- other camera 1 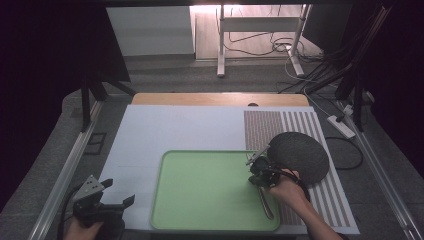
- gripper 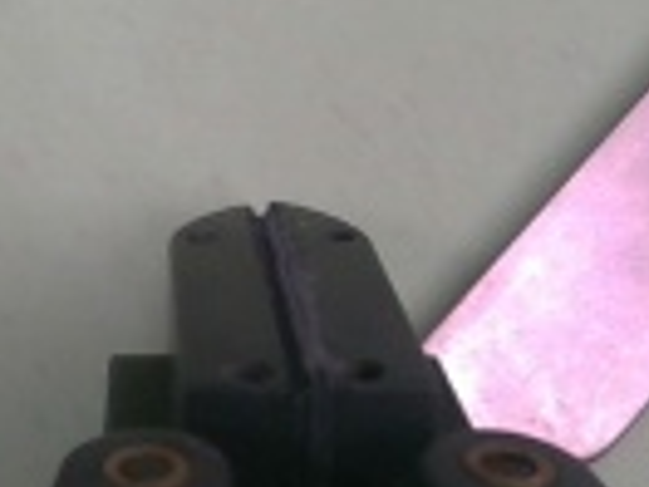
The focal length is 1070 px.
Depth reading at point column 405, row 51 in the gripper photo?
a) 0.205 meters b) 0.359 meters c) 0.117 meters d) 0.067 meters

c

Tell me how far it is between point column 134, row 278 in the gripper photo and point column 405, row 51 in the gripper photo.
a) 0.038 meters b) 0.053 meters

a

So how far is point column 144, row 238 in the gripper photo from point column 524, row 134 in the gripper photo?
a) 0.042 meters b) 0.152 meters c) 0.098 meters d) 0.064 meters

a

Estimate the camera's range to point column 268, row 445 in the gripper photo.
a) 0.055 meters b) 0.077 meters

b

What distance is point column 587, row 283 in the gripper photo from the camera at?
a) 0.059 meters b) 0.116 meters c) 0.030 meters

b

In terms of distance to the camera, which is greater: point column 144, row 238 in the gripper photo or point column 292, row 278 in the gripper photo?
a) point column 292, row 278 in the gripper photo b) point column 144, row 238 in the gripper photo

b

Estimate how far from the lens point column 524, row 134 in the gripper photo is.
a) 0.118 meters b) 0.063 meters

a

